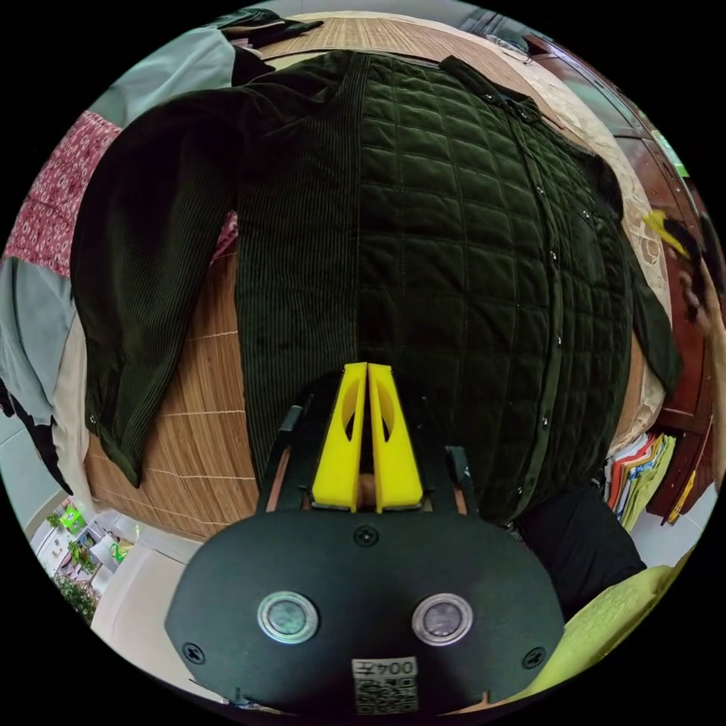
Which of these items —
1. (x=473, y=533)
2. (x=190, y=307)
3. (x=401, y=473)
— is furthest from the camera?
(x=190, y=307)

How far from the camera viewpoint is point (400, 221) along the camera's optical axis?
4.69 inches

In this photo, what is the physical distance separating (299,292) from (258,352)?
1.69 inches

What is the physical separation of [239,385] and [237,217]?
114 millimetres

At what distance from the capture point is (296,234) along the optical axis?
0.363 ft

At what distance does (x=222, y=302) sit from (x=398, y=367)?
0.430ft

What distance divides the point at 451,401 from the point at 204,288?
198mm

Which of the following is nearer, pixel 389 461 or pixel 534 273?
pixel 389 461

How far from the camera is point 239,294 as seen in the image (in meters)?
0.110

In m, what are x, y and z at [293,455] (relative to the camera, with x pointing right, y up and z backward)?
(-0.026, -0.031, -0.071)

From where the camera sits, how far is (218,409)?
137 mm

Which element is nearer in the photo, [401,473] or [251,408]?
[401,473]

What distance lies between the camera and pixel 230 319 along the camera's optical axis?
0.129 meters

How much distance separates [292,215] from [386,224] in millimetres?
60

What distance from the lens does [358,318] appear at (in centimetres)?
12.8

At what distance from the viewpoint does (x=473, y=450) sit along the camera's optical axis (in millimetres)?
152

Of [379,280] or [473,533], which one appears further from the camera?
[379,280]

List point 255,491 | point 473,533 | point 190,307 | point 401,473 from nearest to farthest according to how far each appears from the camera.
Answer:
point 473,533
point 401,473
point 190,307
point 255,491

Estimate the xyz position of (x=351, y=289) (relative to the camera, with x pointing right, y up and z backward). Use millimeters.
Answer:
(-8, 49, -124)

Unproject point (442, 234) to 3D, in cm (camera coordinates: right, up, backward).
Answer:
(5.2, 9.2, -12.2)

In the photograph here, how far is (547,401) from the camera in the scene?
0.150 m

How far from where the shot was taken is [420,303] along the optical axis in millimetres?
129

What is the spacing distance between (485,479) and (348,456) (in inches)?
6.18
